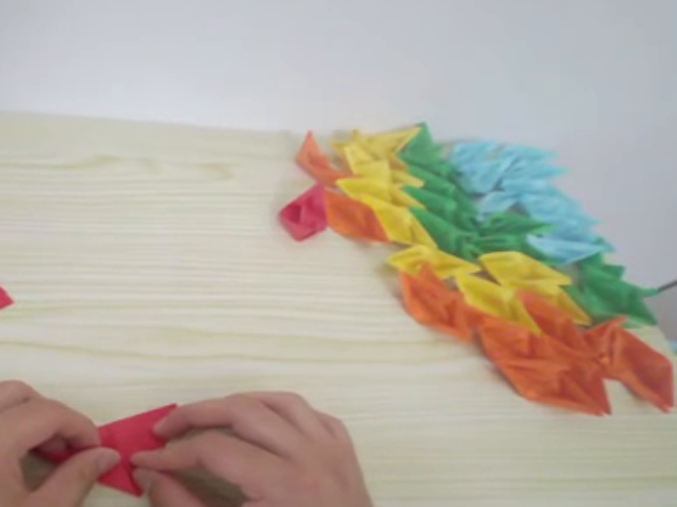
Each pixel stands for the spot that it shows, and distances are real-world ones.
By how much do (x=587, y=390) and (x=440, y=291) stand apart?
12.0 centimetres

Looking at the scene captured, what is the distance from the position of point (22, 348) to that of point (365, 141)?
36.0 centimetres

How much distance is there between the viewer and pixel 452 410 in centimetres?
36.4

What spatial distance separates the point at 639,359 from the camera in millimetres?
452

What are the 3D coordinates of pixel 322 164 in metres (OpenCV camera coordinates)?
(-0.017, -0.091, 0.470)

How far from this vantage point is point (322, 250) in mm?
418

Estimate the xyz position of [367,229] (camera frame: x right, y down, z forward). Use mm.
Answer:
(16, -23, 444)

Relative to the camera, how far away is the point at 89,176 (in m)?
0.370

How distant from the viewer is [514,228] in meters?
0.500

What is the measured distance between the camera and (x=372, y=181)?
466 mm

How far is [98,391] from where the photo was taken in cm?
26.7

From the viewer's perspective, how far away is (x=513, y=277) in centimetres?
47.2

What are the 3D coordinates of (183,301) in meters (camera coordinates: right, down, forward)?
(-0.094, 0.038, 0.334)

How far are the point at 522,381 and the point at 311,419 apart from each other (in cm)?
17.3

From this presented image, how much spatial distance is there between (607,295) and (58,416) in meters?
0.411

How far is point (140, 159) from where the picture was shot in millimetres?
400
